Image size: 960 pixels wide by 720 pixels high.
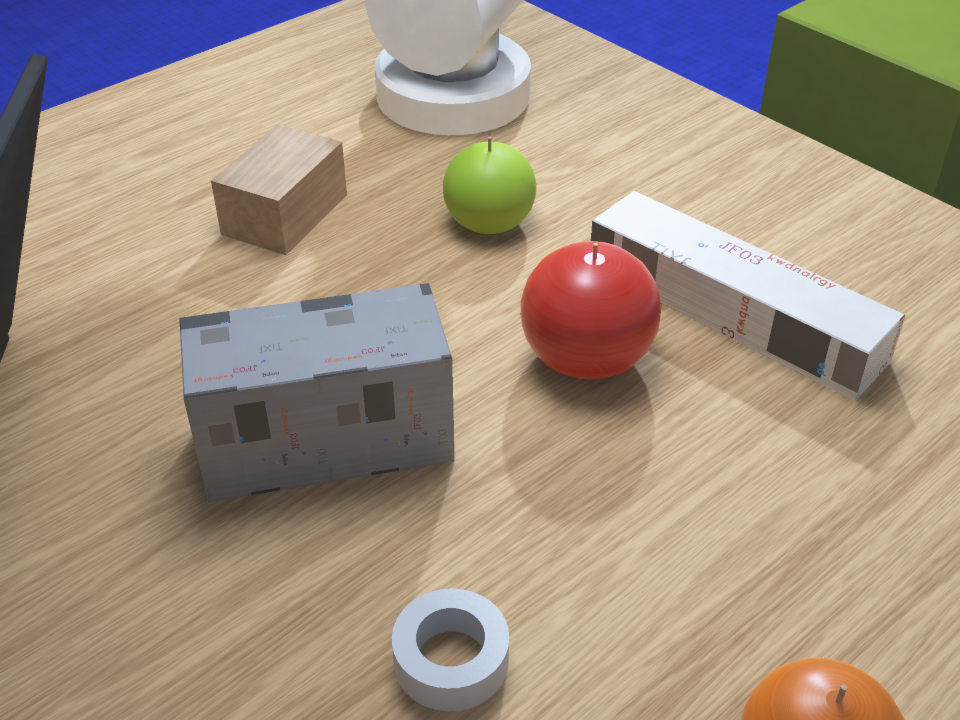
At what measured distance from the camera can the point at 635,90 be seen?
0.948 metres

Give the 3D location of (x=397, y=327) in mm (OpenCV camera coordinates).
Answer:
(-43, -17, 609)

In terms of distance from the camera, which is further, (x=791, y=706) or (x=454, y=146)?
(x=454, y=146)

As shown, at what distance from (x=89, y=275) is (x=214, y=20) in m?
2.055

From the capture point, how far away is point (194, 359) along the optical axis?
59.0 cm

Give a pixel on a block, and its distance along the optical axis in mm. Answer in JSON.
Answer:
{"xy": [280, 188], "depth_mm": 765}

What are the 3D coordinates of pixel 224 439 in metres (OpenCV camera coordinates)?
(-0.130, 0.041, 0.594)

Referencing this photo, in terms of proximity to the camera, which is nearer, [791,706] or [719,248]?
[791,706]

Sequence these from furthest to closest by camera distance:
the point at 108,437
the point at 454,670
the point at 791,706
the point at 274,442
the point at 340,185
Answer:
the point at 340,185 → the point at 108,437 → the point at 274,442 → the point at 454,670 → the point at 791,706

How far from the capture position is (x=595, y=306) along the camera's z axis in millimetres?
642

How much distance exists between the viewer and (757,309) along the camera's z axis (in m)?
0.693

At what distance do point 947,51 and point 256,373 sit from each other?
1188 millimetres

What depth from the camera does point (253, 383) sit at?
577 mm

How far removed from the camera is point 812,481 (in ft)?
2.079

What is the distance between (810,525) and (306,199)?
1.286 feet

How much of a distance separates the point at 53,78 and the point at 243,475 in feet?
6.924

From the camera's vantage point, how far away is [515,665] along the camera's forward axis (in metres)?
0.548

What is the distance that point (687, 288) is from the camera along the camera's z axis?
2.371 feet
